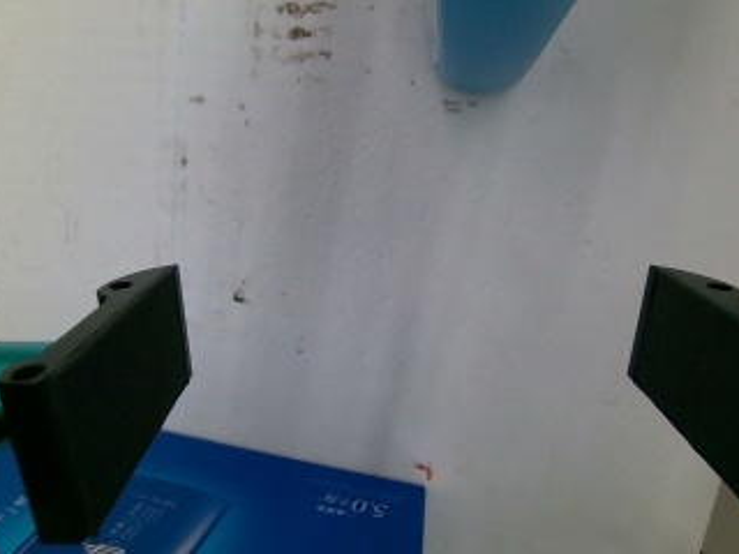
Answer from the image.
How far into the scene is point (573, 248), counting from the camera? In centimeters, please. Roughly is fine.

24 centimeters.

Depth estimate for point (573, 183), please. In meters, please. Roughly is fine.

0.23 meters.

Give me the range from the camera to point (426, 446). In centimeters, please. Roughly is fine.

27 centimeters.

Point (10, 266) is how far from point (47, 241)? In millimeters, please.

29 millimeters.

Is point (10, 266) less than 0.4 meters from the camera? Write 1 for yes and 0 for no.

1

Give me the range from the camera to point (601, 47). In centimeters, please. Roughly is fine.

22 centimeters.

